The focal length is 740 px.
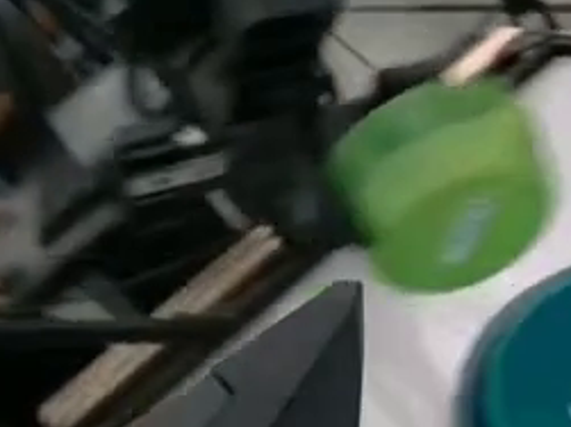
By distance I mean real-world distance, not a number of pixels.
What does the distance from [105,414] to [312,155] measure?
59.9cm

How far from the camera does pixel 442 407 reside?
0.56 m

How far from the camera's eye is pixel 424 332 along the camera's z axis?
2.122 ft

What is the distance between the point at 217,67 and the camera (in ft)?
1.36

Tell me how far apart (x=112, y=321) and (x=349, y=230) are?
48.8cm

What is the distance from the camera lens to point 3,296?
1.24m

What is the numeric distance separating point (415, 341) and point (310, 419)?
0.59 meters

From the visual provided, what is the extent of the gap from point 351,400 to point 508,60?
36.24 inches

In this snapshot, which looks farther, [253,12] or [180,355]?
[180,355]

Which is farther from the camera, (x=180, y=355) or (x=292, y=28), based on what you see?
(x=180, y=355)

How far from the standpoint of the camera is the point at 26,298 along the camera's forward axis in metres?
1.23

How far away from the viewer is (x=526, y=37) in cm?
95.9

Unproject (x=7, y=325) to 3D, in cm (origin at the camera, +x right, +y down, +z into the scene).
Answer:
(-26.4, 10.9, 77.1)

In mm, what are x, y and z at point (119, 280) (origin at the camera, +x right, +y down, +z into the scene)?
(-244, 101, 1175)

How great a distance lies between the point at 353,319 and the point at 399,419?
1.704 ft

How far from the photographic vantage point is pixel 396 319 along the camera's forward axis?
69.1 cm

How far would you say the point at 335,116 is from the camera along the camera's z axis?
40.8 cm

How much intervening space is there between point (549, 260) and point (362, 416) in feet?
0.68

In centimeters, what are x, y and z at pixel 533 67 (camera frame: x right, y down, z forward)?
(31.6, -18.7, 90.3)

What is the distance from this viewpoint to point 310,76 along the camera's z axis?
40.4cm
